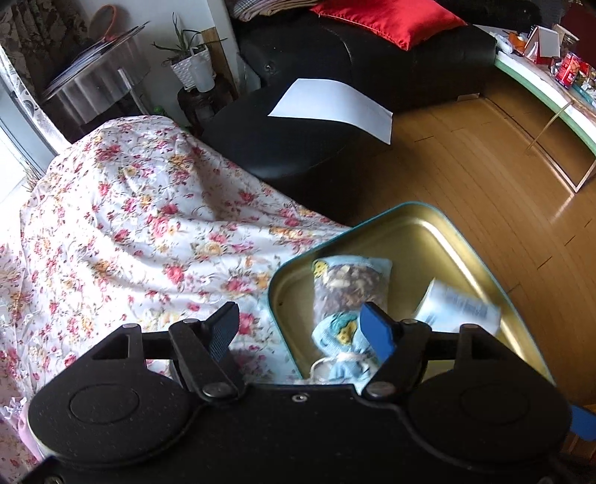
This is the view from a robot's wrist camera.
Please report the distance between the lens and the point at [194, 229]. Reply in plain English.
Along the camera's viewing axis, the point at [194, 229] is 0.300 meters out.
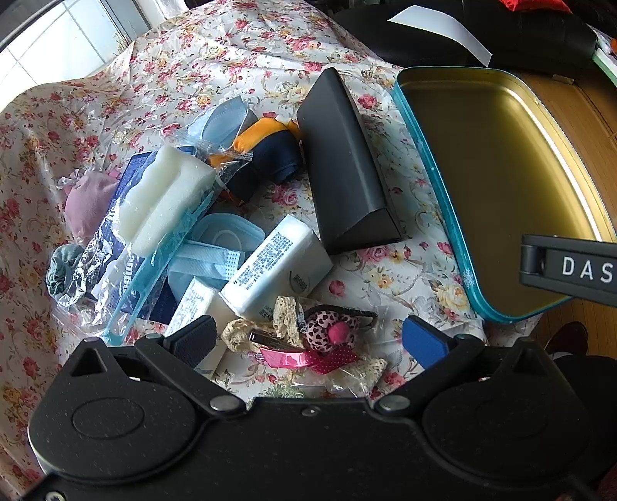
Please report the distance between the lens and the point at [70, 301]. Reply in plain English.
Along the camera's viewing axis, the point at [70, 301] is 0.151 meters out.
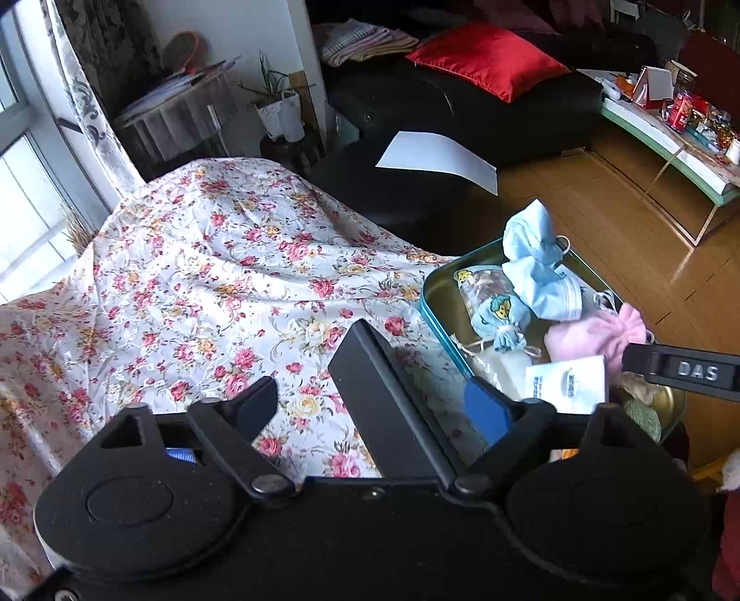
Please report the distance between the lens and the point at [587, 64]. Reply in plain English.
Along the camera's viewing axis, the point at [587, 64] is 1.265 meters out.
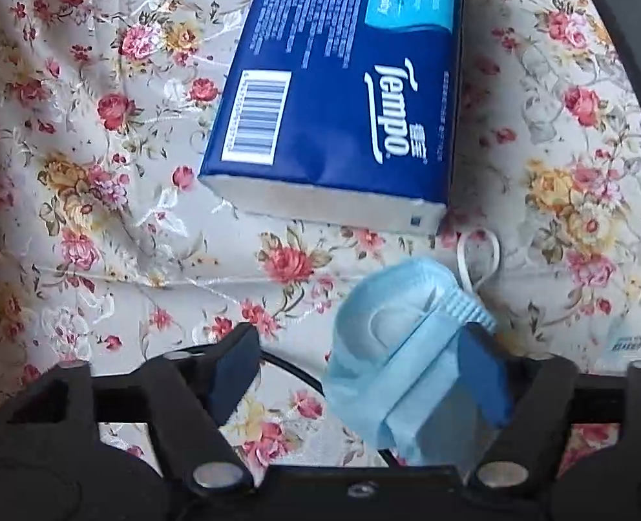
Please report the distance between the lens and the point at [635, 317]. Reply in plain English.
Along the camera's viewing axis, the point at [635, 317] is 0.178 meters out.
